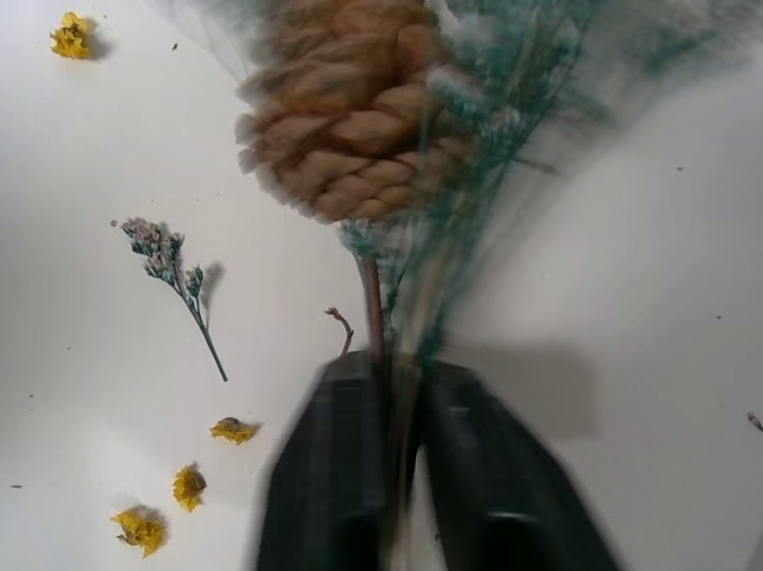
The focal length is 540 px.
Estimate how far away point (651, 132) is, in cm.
11.2
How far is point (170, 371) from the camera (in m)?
0.117
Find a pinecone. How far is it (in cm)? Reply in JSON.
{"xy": [340, 100], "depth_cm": 8.6}
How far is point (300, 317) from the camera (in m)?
0.115
